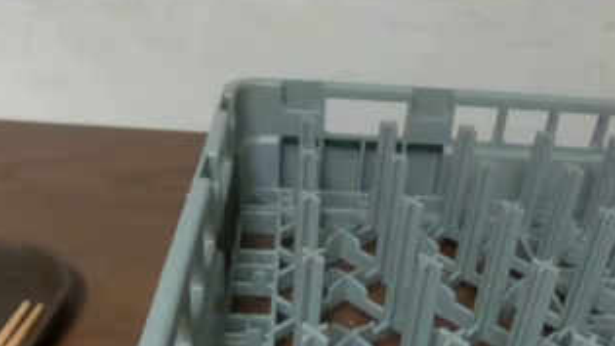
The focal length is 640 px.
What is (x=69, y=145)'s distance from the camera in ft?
1.89

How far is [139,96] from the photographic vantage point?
607 millimetres

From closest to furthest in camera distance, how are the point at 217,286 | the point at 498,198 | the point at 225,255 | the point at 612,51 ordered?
the point at 217,286, the point at 225,255, the point at 498,198, the point at 612,51

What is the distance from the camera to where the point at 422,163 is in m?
0.47

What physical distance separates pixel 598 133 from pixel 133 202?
0.35m

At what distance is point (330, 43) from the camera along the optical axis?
57.8 cm

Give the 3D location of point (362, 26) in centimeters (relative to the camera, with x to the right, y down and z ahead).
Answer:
(4.9, -12.8, 57.0)

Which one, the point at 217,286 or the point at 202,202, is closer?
the point at 202,202

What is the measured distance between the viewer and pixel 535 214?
46.2 cm

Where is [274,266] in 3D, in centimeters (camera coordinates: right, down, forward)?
(-2.0, 5.9, 39.3)

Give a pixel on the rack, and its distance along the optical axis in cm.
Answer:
(491, 331), 35.3 cm

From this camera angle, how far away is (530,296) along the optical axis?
0.29 m

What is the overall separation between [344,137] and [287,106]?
52 millimetres

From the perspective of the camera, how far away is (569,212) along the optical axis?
0.42m

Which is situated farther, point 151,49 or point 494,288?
point 151,49

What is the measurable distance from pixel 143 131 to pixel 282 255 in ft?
0.86

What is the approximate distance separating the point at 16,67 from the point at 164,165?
0.18m

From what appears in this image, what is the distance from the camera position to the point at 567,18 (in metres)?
0.56
